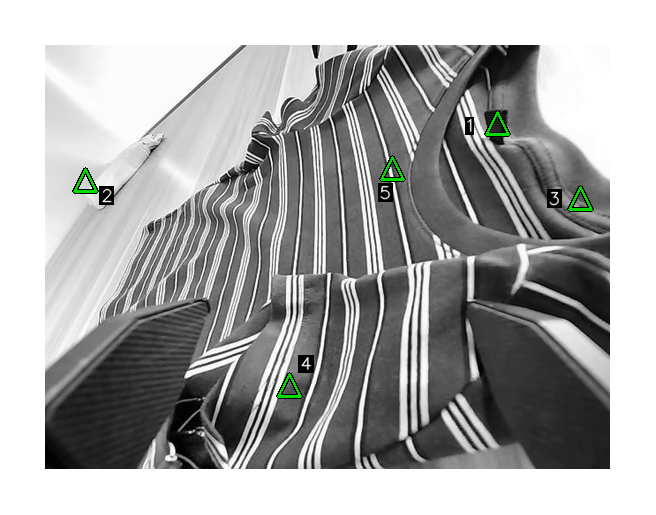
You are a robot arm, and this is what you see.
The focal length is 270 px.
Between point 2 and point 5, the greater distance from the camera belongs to point 2.
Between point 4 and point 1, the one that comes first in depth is point 4.
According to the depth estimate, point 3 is 110 mm from the camera.
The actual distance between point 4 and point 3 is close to 150 mm.
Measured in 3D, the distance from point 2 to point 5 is 911 mm.
